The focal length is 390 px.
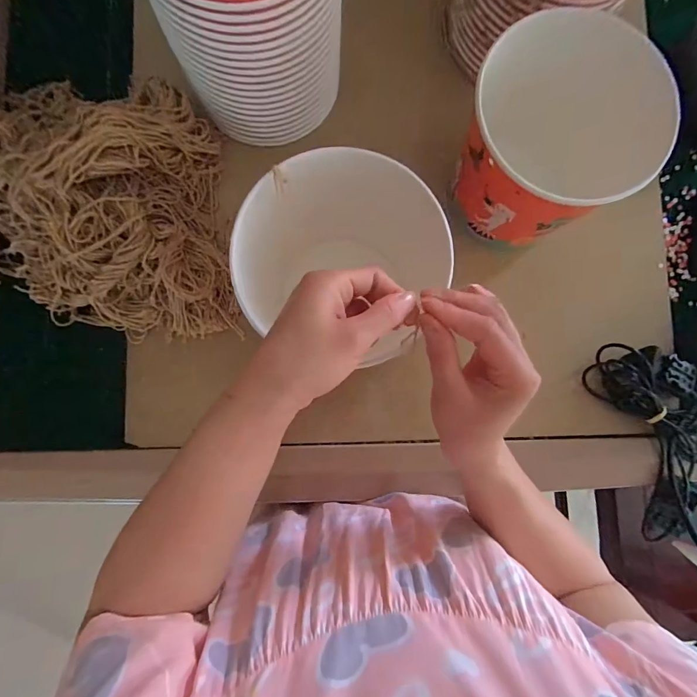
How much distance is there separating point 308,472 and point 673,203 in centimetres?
52.6

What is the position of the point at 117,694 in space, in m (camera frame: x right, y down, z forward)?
(-0.123, 0.186, 0.199)

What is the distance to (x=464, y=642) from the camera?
8.63 inches

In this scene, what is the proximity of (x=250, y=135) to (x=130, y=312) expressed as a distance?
23.2cm

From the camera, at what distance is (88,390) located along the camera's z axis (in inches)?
18.43

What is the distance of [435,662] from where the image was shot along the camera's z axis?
0.686 ft

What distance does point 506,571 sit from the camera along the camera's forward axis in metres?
0.265

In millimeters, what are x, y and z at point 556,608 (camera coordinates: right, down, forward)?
(138, 174, 249)

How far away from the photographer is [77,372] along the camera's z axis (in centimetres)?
46.2

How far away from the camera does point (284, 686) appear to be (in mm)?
207

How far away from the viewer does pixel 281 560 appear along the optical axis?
31.5cm

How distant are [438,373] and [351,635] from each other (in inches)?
6.80

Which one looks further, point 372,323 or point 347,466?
point 347,466

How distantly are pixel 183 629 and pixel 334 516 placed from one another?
15.5 cm

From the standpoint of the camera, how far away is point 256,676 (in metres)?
0.214

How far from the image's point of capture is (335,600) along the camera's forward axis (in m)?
0.259

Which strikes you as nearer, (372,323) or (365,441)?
(372,323)

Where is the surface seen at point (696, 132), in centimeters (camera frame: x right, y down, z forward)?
(41.6, -25.5, 47.9)

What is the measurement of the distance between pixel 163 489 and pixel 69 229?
0.249m

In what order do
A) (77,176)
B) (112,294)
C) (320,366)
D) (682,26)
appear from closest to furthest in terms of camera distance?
1. (320,366)
2. (77,176)
3. (112,294)
4. (682,26)

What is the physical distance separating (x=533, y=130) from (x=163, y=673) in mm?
492

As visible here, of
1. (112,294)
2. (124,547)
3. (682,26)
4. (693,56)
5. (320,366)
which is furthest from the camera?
(682,26)

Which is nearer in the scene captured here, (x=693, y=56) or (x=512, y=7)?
(x=512, y=7)
